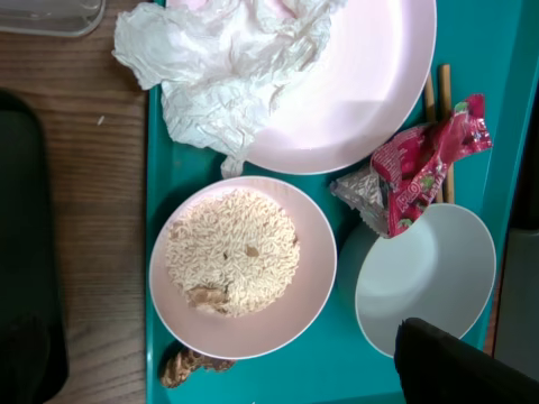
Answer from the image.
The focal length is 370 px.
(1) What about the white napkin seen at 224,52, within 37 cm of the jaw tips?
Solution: yes
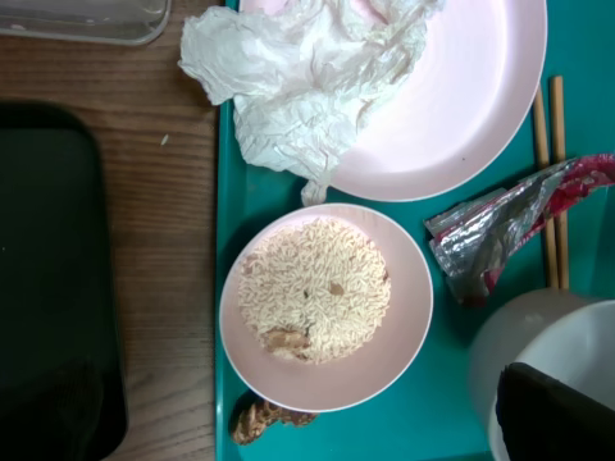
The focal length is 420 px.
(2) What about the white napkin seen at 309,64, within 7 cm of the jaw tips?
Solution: no
